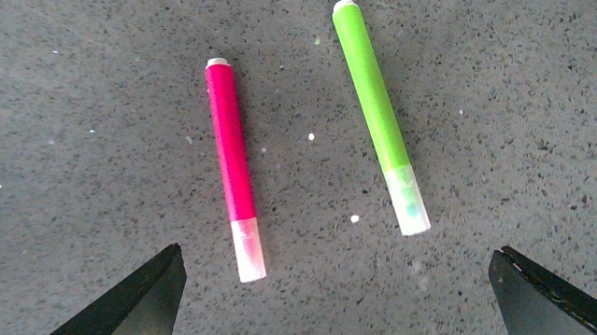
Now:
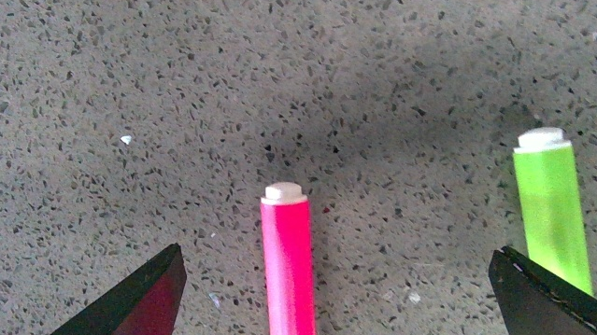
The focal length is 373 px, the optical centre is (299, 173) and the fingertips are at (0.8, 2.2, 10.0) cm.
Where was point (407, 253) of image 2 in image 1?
[290, 89]
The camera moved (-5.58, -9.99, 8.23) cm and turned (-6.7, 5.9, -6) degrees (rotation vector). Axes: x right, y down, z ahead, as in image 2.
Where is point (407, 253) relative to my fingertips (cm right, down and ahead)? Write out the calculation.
In image 1: (290, 89)
Lens distortion: small
Corrected for the turn = (290, 89) rotated by (6.7, -5.9, 6) degrees = (262, 38)
Disparity in y = 38 - 253 = -215 px
Pixels from centre = 38 - 173 = -135 px
Depth = (focal length · move down - pixels from centre · move ahead) / disparity = (373 · (-9.99) - (-135) · 8.23) / (-215) = (-3726.27 - (-1111.05)) / (-215) = -2615.22 / (-215) = 12.2 cm
Right of the camera = (x - centre x) · depth / focal length = (407 - 299) · 12.2 / 373 = 3.5 cm
Down from the camera = (y - centre y) · depth / focal length = (253 - 173) · 12.2 / 373 = 2.6 cm
Offset = (right, down, depth) - fingertips = (3.5, 2.6, 12.2) - (0.8, 2.2, 10.0) = (2.7, 0.4, 2.2) cm
Between the fingers? no
